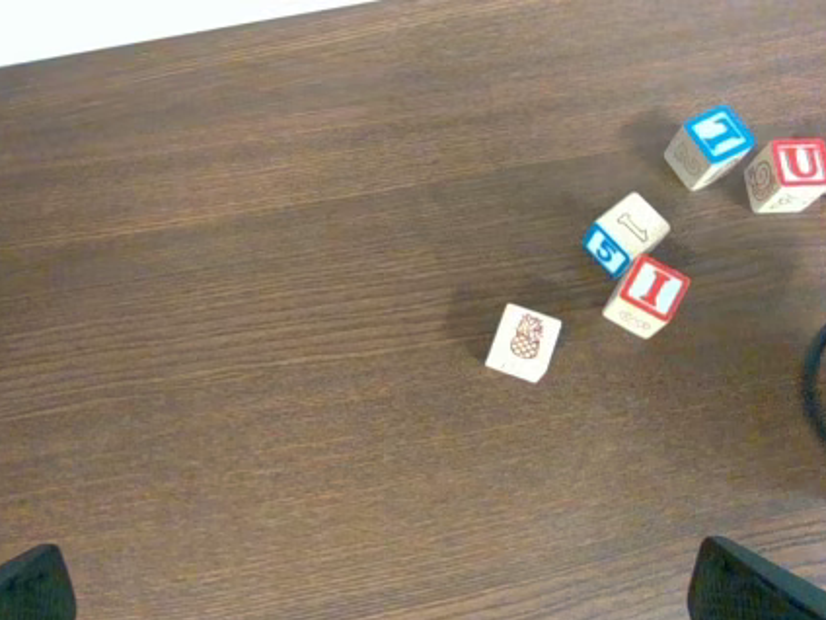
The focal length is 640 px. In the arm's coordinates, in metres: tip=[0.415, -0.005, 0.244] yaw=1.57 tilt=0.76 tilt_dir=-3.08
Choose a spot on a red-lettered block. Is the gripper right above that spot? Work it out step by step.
Red-lettered block: pixel (649, 293)
Spot straight below the gripper: (409, 558)
Offset right in the picture ≈ 0.129 m
Offset up in the picture ≈ 0.137 m
Picture right, in the arm's axes = (cos(yaw), sin(yaw)) = (cos(1.57), sin(1.57)) = (0.001, 1.000)
Picture up, in the arm's axes = (-sin(yaw), cos(yaw)) = (-1.000, 0.001)
Move = offset right × picture right + offset up × picture up = 0.129 × (0.001, 1.000) + 0.137 × (-1.000, 0.001) = (-0.137, 0.129) m
Goal = tip + move = (0.415, -0.005) + (-0.137, 0.129) = (0.278, 0.124) m
Length of the move = √((-0.137)² + 0.129²) = 0.188 m
Lined up (within 0.02 m)? 0.188 ≥ 0.02, so no
